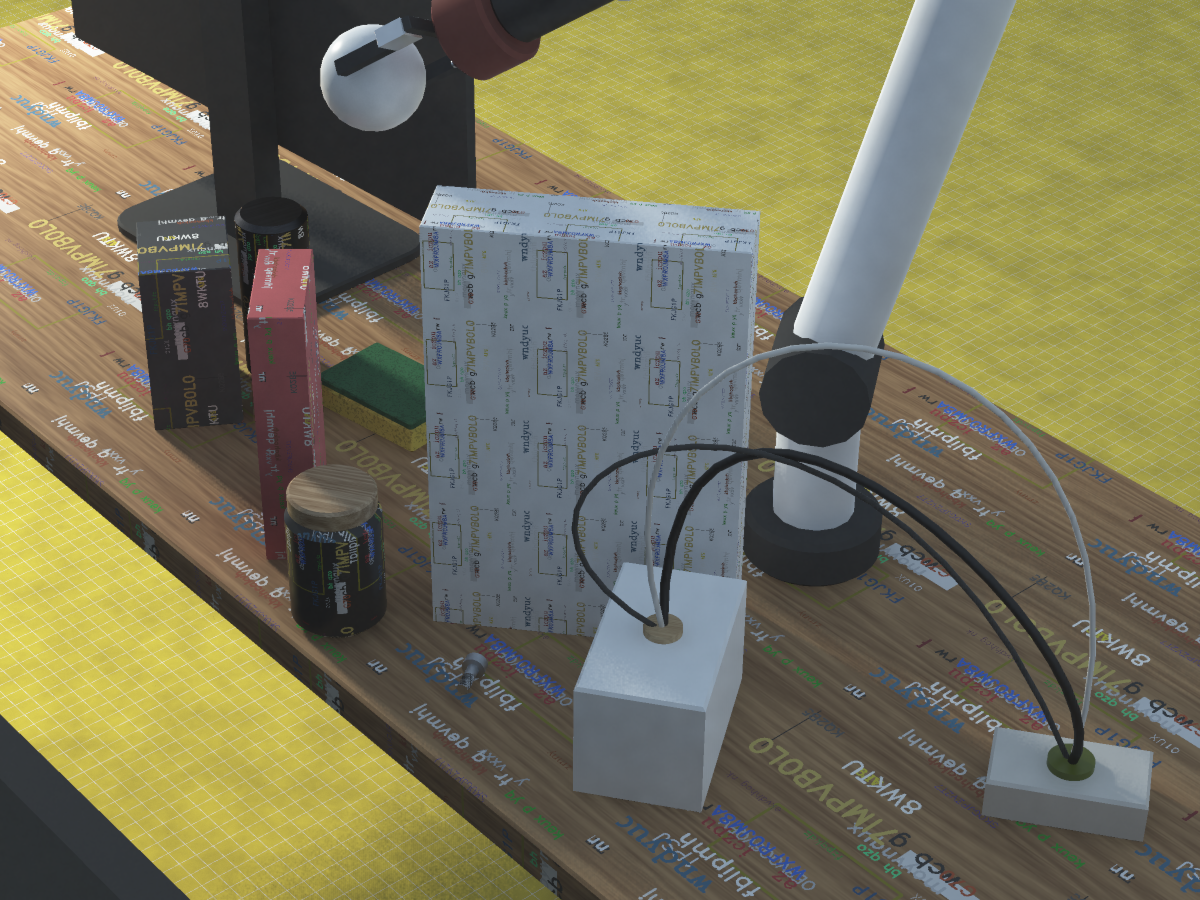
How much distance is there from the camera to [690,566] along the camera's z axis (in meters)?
1.58

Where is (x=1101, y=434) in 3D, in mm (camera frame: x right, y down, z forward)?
(622, -19, 3101)

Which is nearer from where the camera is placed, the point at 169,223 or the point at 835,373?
the point at 835,373

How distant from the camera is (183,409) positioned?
71.43 inches

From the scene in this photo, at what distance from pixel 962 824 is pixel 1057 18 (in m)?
2.85

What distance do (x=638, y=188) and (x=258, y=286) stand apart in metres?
2.04

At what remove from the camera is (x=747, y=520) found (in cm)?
168.1

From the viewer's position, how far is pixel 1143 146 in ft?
12.29

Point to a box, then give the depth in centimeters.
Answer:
[189,322], 177.5 centimeters

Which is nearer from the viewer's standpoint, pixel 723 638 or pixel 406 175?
pixel 723 638

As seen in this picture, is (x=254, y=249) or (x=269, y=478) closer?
(x=269, y=478)

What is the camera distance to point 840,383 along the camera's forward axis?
158.5 centimetres

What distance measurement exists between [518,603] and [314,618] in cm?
13.2

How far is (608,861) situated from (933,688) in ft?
0.85

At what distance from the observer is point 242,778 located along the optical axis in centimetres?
256.1

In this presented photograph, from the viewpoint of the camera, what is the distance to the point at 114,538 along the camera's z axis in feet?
9.52

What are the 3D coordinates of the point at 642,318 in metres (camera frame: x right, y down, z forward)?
(0.025, -0.078, 1.485)

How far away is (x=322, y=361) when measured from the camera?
1.90m
